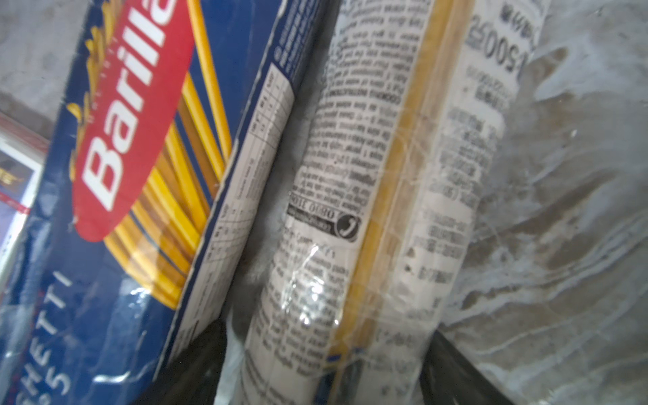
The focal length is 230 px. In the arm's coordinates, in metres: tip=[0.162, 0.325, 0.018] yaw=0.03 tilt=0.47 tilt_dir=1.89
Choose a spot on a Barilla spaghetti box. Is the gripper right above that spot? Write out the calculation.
Barilla spaghetti box: at (185, 76)
Where the gripper would land: (316, 331)
Gap right in the image ≈ -0.030 m
Gap up in the image ≈ 0.082 m
Image right, in the arm's axes = (cos(yaw), sin(yaw)) = (cos(0.03), sin(0.03)) = (1.000, 0.030)
Image up, in the arm's axes = (-sin(yaw), cos(yaw)) = (-0.030, 1.000)
Move = gap right × image right + gap up × image up = -0.030 × (1.000, 0.030) + 0.082 × (-0.030, 1.000) = (-0.032, 0.081) m
Goal = tip + move = (0.162, 0.325) + (-0.032, 0.081) = (0.130, 0.406) m
Distance to move = √((-0.032)² + 0.081²) = 0.087 m
Lined up (within 0.02 m)? 0.087 ≥ 0.02, so no
